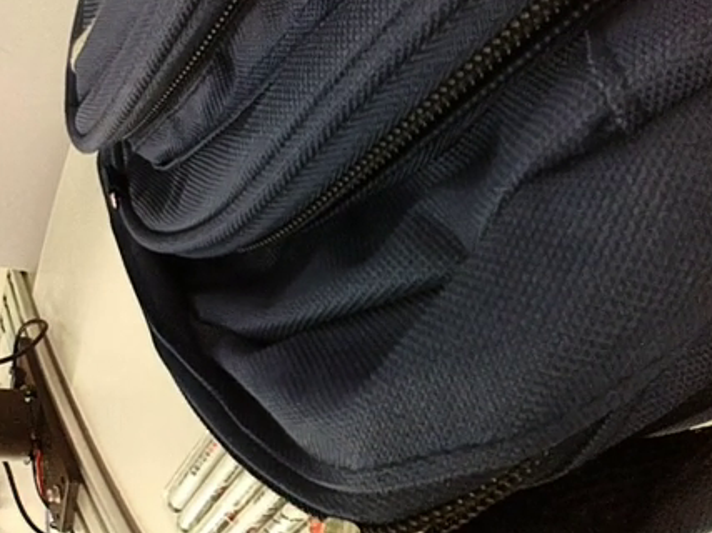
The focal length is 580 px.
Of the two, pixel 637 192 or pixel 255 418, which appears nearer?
pixel 637 192

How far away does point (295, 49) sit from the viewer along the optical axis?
3.16 inches

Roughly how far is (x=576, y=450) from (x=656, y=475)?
1.17 inches

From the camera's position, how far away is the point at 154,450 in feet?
1.038

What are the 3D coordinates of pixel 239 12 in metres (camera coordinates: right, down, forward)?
(-0.019, -0.040, 0.084)

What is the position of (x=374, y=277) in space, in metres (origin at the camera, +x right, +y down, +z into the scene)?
(0.003, 0.001, 0.079)

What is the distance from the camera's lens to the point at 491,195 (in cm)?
6.4

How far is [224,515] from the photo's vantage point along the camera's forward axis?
0.806 feet

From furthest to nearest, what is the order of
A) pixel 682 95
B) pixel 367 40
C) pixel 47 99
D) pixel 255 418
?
pixel 47 99 → pixel 255 418 → pixel 367 40 → pixel 682 95

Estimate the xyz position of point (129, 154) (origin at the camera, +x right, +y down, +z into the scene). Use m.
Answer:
(-0.055, -0.026, 0.129)

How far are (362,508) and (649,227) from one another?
53 mm

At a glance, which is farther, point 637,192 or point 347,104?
point 347,104

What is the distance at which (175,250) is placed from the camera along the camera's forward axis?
117 mm

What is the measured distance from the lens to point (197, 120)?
0.100 m

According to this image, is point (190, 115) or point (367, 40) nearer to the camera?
point (367, 40)

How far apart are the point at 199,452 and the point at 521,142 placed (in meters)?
0.245

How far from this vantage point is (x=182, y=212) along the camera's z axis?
0.366 feet

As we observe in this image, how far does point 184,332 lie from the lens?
0.373ft

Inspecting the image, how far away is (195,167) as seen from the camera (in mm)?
105

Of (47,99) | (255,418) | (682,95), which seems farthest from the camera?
(47,99)

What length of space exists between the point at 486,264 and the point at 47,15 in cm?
56.7

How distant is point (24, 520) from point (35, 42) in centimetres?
48.9

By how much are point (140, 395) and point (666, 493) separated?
1.037 ft
